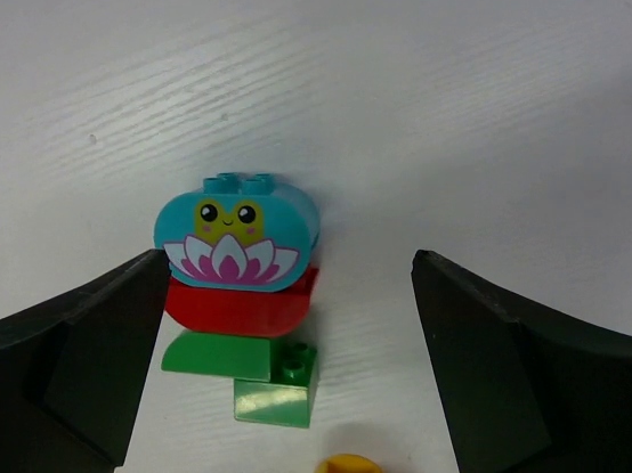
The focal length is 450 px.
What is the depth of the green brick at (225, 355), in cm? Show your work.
True size ≈ 4.7 cm
Endpoints: (167, 350), (278, 360)
Size in the image = √((278 - 167)² + (360 - 350)²) = 111 px
Depth = focal length · true size / size in the image = 450 · 4.7 / 111 = 19.1 cm
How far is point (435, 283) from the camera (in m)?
0.126
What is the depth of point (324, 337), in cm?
20.6
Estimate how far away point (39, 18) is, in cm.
20.5
